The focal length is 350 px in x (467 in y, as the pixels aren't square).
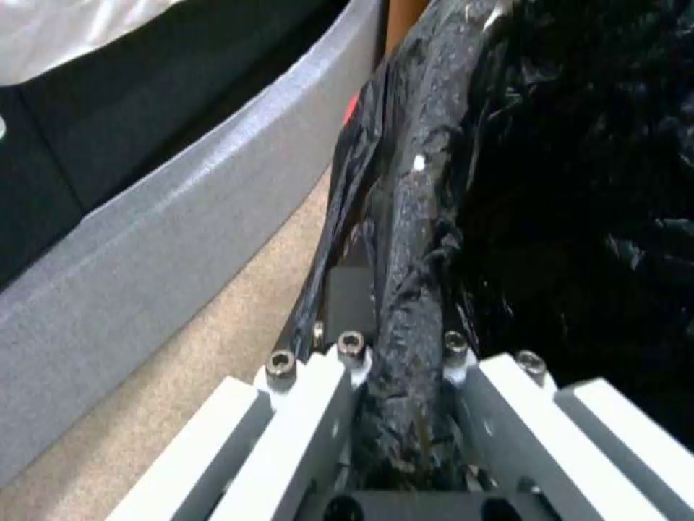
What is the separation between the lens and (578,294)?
0.219 meters

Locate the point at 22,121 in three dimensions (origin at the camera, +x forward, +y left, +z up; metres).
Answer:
(0.312, 0.289, 0.092)

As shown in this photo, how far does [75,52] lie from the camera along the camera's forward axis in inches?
11.99

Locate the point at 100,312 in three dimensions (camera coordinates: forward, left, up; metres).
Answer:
(0.417, 0.294, -0.048)

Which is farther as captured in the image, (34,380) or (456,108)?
(34,380)

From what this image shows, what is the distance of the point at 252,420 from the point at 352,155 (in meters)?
0.105

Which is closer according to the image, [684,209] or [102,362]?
[684,209]

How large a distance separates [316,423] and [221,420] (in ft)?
0.067

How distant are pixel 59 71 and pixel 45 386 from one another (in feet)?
0.873

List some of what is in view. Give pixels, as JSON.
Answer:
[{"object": "black liner", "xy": [412, 303]}]

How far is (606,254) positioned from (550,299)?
0.121 ft

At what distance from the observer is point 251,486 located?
62mm

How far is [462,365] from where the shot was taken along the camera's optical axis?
9.6cm

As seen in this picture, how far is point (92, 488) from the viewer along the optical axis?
1.393 feet

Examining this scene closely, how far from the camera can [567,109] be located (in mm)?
177

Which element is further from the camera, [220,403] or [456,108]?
[456,108]

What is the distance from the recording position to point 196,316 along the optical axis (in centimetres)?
55.4

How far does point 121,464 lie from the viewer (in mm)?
441
